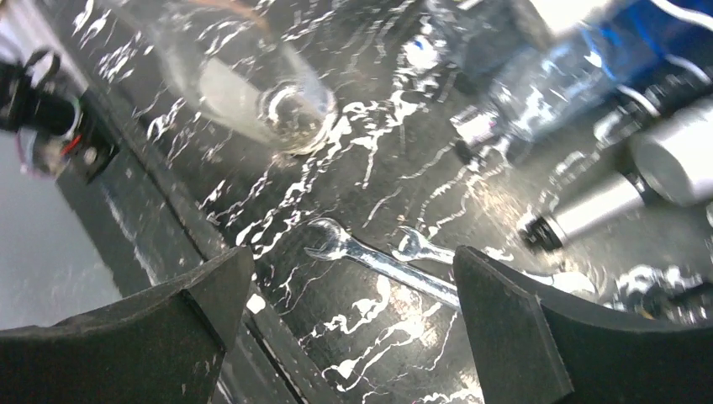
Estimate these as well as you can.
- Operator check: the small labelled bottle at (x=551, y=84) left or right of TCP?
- Right
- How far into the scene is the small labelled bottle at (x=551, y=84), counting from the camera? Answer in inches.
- 10.0 inches
